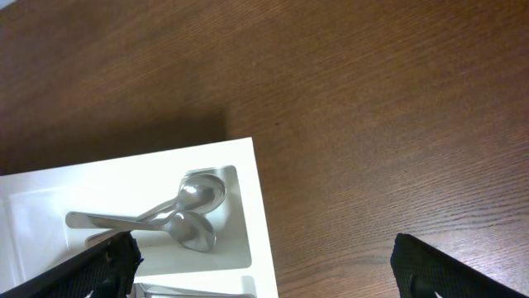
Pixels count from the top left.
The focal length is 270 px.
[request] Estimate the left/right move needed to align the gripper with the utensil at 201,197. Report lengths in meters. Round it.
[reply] About 0.06 meters left.
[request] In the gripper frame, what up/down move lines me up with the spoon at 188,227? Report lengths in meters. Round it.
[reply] You'd move 0.12 meters down.
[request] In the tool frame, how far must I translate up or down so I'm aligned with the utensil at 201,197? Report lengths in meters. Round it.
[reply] It's 0.09 meters down.
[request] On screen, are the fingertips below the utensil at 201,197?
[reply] Yes.
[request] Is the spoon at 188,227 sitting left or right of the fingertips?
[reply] Left for the spoon at 188,227.
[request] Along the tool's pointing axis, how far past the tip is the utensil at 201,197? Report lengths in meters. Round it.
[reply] 0.15 meters or so.
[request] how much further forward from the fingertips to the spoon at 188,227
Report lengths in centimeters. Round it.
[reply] 15 centimeters along the approach axis.
